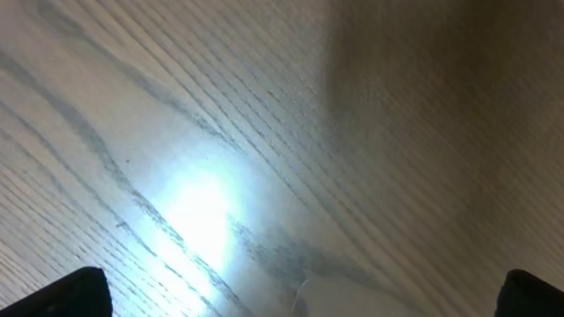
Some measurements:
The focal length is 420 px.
Prompt: Does the spot at pixel column 521, row 107 fall at a range of less than 60 cm from the camera? Format: JSON
Response: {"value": true}

Prompt: Range to the spot at pixel column 307, row 107 (centimetres)? Roughly is fine. Format: JSON
Response: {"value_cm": 24}

Prompt: what depth is the spot at pixel column 5, row 168 at
Report lengths in centimetres. Roughly is fine. Format: JSON
Response: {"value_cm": 26}

Prompt: does the spot at pixel column 81, row 59 exceed 43 cm in distance from the camera
Format: JSON
Response: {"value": false}

Prompt: How far from the spot at pixel column 81, row 59 is the spot at pixel column 11, row 203 (centimetres)? Roughly is fine. Format: JSON
Response: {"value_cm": 10}

Prompt: how far is the spot at pixel column 491, row 303 from the spot at pixel column 5, row 168 in real life
Report lengths in centimetres. Roughly is fine. Format: JSON
Response: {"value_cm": 31}

Prompt: does the spot at pixel column 11, row 203 sit further than 15 cm away from the lens
Format: JSON
Response: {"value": true}

